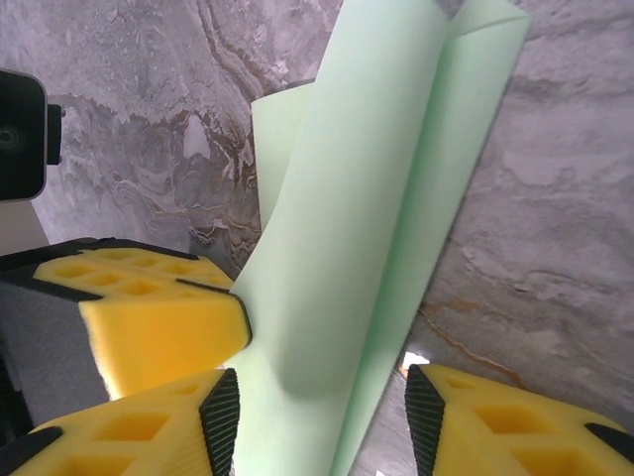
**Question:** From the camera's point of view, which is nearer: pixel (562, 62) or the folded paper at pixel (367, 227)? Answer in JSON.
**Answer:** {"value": "pixel (562, 62)"}

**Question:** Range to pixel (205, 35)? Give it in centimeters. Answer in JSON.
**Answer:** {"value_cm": 14.5}

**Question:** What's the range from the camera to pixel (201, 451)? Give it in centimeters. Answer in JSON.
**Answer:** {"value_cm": 7.1}

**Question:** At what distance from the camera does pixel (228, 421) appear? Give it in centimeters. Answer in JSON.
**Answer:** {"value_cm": 9.0}

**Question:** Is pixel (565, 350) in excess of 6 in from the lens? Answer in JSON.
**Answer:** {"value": false}

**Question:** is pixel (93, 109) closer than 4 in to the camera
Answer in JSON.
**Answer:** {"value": false}

